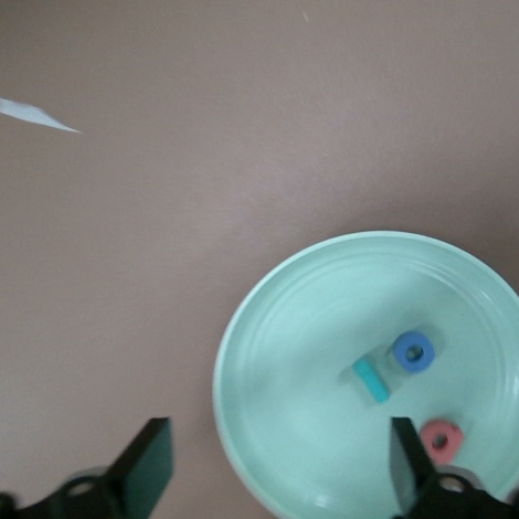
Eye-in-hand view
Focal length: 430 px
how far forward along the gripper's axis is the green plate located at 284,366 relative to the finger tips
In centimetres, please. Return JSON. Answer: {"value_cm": 11.0}
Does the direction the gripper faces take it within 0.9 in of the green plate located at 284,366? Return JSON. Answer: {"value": true}
